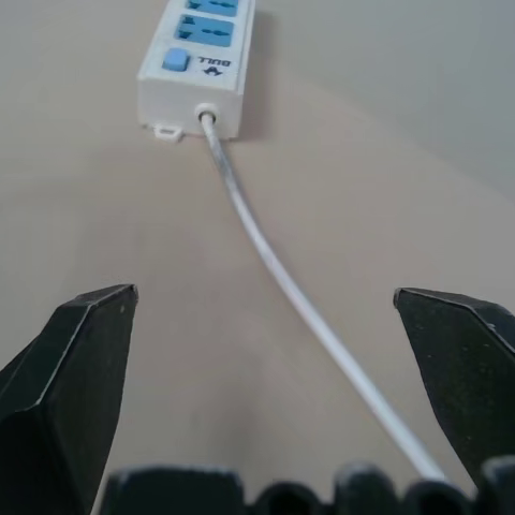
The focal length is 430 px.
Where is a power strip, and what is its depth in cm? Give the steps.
Pixel: (191, 75)
Opposite edges: (143, 61), (245, 74)
Size in the image = √((245 − 143)² + (74 − 61)²) = 103 px
Real size ≈ 5.9 cm
Depth = focal length × real size ÷ size in the image = 430 × 5.9 ÷ 103 = 24.6 cm
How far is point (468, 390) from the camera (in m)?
0.07
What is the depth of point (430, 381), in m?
0.09
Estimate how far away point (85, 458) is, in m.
0.07
